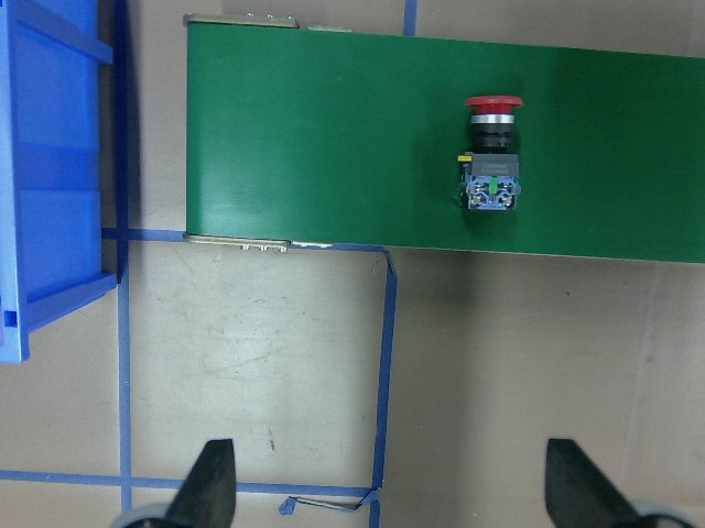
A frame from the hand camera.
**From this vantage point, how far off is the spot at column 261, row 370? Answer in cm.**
46.8 cm

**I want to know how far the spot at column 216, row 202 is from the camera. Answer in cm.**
37.5 cm

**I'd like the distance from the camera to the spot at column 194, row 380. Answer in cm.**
46.9 cm

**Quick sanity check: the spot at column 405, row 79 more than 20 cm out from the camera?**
yes

